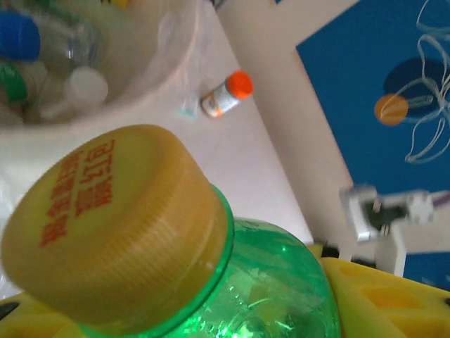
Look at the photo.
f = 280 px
Does the orange-capped container have a width larger than 3.5 inches?
nope
Please estimate the real-world length of the orange-capped container, taking its longest visible dimension.
It measures roughly 4.5 inches.
Need the farther of the yellow cap at x=114, y=239 and the orange-capped container from the camera.
My answer is the orange-capped container.
